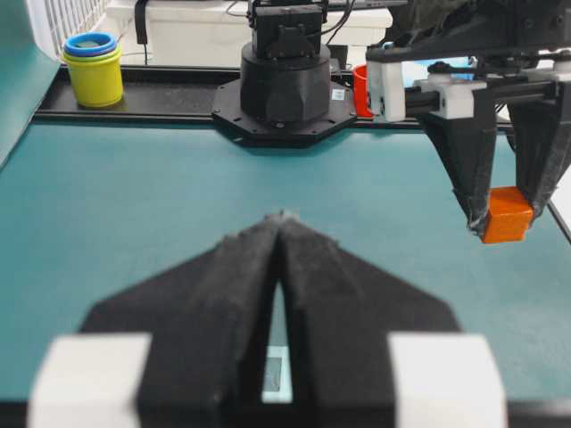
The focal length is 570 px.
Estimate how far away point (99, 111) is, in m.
0.811
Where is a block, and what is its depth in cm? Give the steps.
Location: (505, 214)
Opposite edges: (504, 242), (514, 187)
Apparent span = sqrt((514 - 504)^2 + (242 - 187)^2) = 56 px
Actual span: about 3.3 cm
Depth = focal length * actual span / apparent span = 570 * 3.3 / 56 = 33.6 cm
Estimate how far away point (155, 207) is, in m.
0.644
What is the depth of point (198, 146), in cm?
75.2
